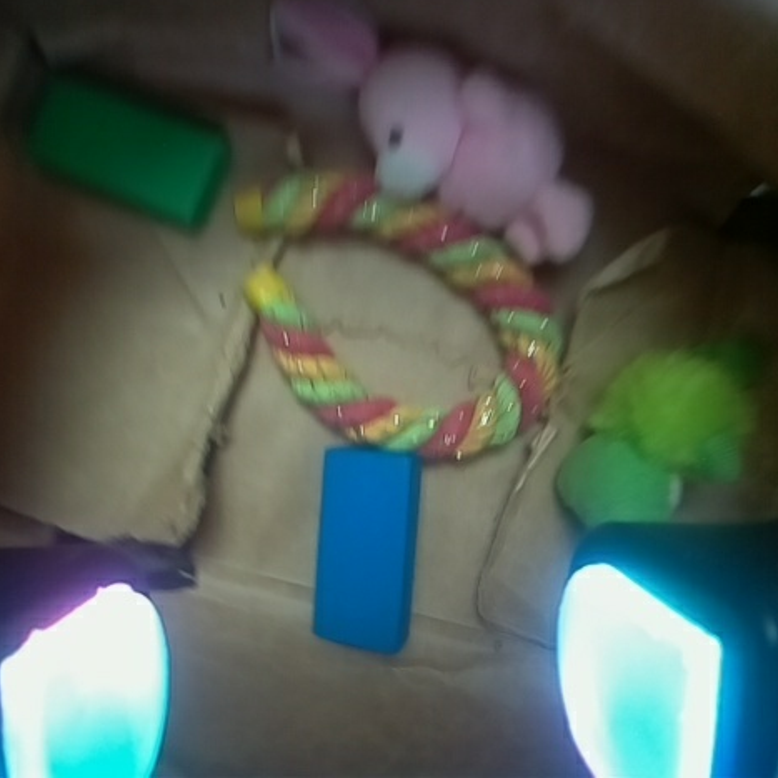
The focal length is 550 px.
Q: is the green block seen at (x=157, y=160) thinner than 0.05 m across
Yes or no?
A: yes
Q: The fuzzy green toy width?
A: Approximately 0.051 m.
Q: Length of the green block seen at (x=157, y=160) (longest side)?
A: 0.066 m end to end.
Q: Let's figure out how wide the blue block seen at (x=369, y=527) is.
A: Around 0.031 m, I'd say.
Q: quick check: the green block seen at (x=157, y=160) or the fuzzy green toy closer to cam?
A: The fuzzy green toy is nearer the lens.
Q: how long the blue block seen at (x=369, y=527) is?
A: Estimated 0.063 m.
